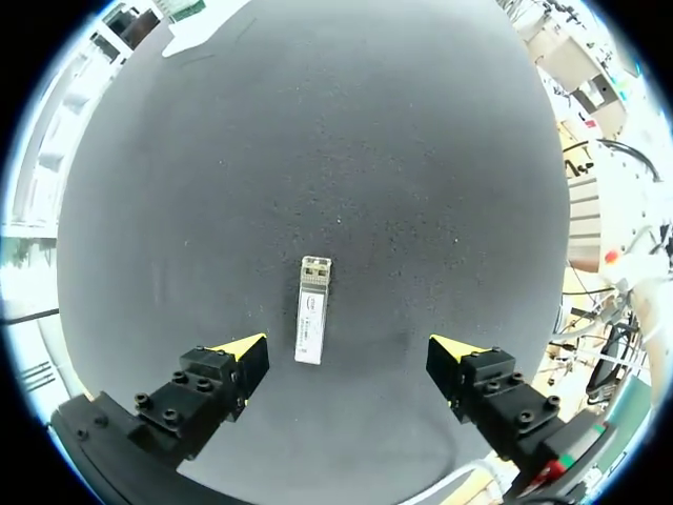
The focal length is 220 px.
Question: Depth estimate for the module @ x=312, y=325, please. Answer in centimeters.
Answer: About 10.6 cm.

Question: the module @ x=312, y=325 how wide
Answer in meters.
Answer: I'd estimate 0.014 m.

